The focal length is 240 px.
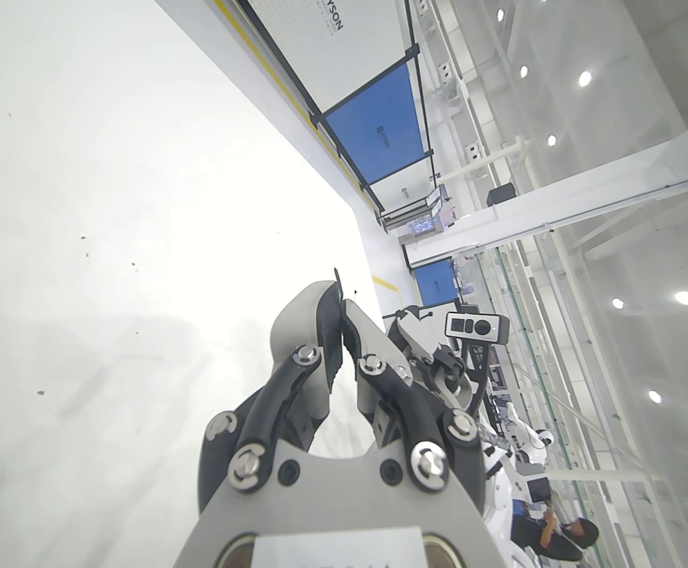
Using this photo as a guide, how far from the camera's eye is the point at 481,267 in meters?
4.087

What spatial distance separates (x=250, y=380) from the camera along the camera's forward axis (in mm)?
239

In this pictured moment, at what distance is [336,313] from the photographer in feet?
0.405

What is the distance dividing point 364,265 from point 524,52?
517.2 centimetres

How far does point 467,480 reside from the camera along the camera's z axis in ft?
0.198

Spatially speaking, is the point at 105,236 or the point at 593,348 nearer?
the point at 105,236

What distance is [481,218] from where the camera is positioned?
3.161m

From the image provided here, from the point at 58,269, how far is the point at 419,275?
3.799 metres

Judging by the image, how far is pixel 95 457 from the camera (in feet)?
0.433

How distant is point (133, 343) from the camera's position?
0.160m

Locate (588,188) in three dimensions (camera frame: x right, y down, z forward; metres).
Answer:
(2.738, -1.161, 2.621)

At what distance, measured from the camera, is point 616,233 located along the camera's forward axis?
3.078m

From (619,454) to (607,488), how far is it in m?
0.593

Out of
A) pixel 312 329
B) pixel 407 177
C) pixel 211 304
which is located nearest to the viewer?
pixel 312 329

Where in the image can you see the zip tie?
[339,280]

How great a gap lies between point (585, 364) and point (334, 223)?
4.904 m

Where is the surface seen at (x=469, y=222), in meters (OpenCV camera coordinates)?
(1.770, -0.958, 3.236)

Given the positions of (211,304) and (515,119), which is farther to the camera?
(515,119)
